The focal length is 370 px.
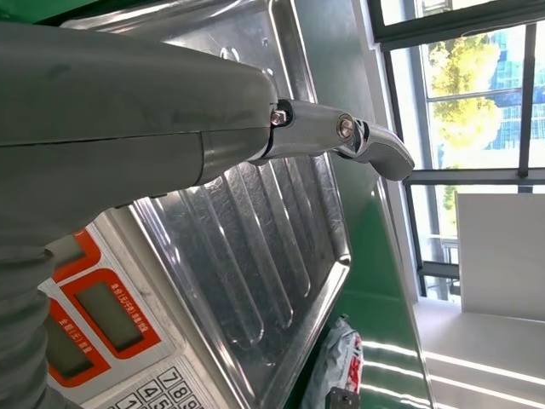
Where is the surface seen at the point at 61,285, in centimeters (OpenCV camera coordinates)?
(-11.0, 4.2, 18.8)

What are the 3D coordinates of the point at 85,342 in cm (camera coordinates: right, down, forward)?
(-10.6, 7.8, 20.6)

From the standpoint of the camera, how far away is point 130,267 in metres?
0.202

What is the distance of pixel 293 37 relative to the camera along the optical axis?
341 millimetres

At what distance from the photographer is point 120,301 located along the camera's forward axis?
8.07 inches

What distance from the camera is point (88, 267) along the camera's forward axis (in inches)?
7.51

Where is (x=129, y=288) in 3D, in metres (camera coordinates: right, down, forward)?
(-0.080, 0.047, 0.205)

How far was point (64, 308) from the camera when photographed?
19.4cm

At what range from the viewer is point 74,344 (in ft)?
0.668

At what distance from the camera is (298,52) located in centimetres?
34.9

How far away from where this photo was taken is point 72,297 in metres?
0.193

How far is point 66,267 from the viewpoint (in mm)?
186
